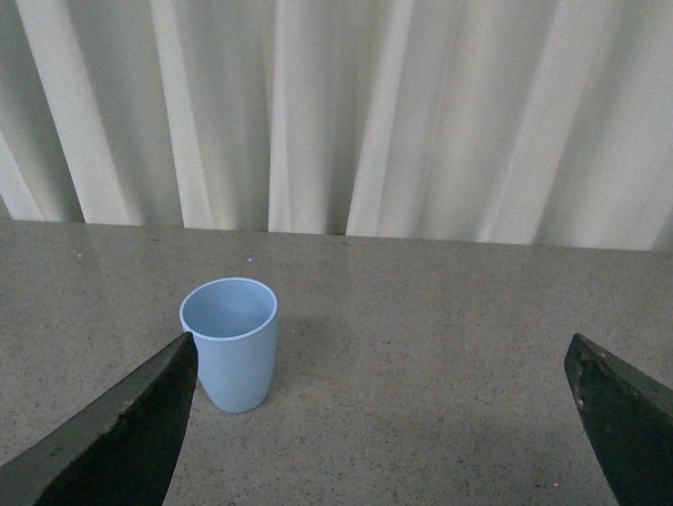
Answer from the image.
The distance between the lens and the surface at <175, 100> is 56 centimeters.
Between the surface at <153, 157> and the surface at <413, 438>, the nearer to the camera turns out to be the surface at <413, 438>.
Between the surface at <499, 410> and the surface at <338, 216>, the one that comes first in depth is the surface at <499, 410>.
From the viewpoint of this photo, the surface at <140, 293> is 55 centimeters away.
